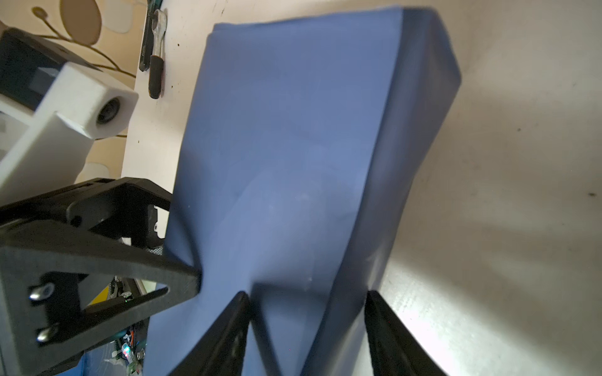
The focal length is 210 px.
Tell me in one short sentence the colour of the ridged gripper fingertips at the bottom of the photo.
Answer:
The ridged fingertips are black.
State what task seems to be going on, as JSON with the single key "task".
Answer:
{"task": "gripping or handling an object with a gripper"}
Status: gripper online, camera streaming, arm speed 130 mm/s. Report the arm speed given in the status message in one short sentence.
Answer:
The arm speed is 130 mm/s.
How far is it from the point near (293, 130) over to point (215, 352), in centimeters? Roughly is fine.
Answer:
7 centimeters
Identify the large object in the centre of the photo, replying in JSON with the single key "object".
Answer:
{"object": "blue box-like item with smooth sides"}
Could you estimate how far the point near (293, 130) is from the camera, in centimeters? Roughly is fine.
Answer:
8 centimeters
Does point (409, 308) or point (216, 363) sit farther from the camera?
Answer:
point (409, 308)
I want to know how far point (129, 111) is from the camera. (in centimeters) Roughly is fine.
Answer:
14 centimeters
